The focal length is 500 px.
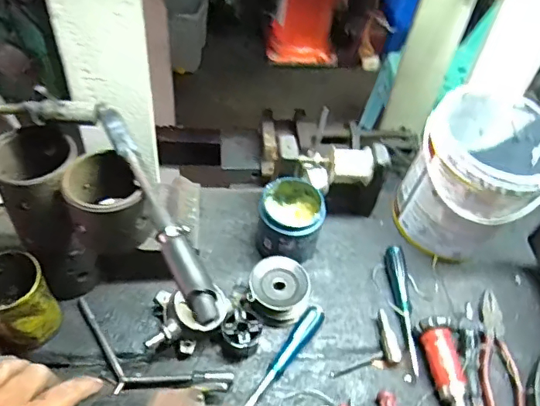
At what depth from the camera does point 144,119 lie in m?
0.858

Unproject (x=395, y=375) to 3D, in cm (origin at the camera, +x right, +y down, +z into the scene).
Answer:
(16.4, 22.5, 64.8)

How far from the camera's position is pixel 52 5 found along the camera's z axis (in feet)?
2.321

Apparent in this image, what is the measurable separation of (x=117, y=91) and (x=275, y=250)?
0.373 m

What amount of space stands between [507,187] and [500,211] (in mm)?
57

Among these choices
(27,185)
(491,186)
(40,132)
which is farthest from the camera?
(491,186)

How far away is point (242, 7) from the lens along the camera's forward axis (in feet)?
7.592

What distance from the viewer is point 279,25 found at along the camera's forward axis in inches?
34.00

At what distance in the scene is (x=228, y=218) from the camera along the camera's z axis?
77.8 cm

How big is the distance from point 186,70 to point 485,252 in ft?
6.607

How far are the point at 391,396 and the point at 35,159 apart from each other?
0.514 metres

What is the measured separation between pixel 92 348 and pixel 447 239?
20.65 inches

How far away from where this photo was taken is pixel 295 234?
69.0 cm

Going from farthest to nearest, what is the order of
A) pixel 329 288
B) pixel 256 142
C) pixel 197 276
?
pixel 256 142
pixel 329 288
pixel 197 276

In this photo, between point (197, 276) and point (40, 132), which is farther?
point (40, 132)

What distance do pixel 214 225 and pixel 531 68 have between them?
568mm

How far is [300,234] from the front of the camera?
27.18 inches

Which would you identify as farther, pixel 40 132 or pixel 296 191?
pixel 296 191

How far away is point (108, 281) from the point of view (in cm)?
69.2

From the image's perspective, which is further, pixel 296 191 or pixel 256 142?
pixel 256 142

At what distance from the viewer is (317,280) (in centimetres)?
73.1

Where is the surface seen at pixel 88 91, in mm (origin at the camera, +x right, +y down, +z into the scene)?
(-299, -184, 817)

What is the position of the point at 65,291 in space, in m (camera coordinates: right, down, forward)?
(-0.273, 0.118, 0.663)
